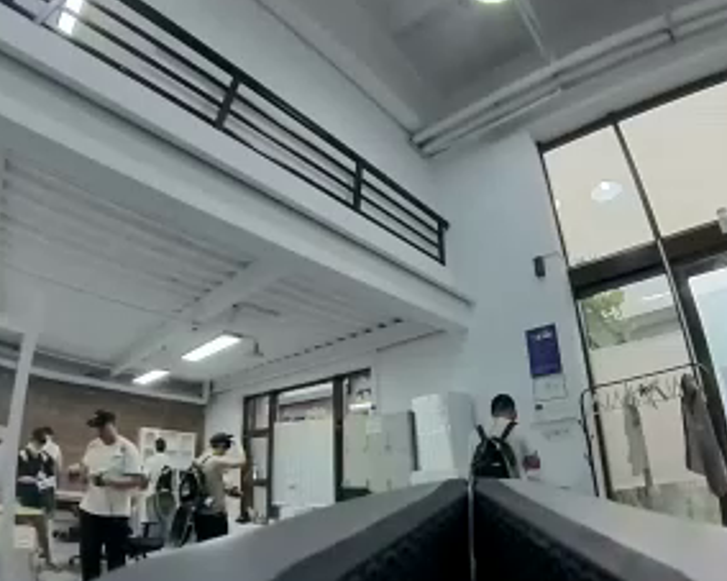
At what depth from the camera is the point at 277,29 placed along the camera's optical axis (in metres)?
3.328

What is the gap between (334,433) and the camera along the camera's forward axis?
4.859 m

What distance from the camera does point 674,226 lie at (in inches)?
104.03

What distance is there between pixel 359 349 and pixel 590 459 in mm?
2792

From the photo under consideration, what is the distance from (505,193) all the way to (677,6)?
2.818 meters

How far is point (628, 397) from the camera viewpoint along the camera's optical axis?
2382mm

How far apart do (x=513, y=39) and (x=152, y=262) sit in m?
4.445

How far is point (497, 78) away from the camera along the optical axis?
13.855 ft

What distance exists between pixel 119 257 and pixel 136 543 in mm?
2974

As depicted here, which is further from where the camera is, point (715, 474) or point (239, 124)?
point (239, 124)

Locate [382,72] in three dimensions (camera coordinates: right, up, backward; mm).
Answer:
(124, 2412, -4021)

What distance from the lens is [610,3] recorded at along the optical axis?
10.148ft

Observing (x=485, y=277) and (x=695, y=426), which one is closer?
(x=695, y=426)

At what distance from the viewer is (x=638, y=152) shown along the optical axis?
10.104ft

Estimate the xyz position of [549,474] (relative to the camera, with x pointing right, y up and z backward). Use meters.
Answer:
(1.417, -1.503, -2.664)

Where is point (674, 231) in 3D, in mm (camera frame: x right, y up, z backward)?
(2657, 539, -2638)

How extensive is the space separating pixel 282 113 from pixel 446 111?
8.431ft

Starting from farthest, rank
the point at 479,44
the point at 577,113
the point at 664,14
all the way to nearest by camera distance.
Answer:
the point at 479,44, the point at 577,113, the point at 664,14

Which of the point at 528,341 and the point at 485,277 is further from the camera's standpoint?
the point at 485,277

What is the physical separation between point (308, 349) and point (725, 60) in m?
5.891

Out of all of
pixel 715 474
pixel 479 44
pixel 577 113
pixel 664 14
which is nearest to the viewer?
pixel 715 474

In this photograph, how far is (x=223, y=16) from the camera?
288.7 centimetres

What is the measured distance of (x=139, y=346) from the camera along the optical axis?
16.057ft
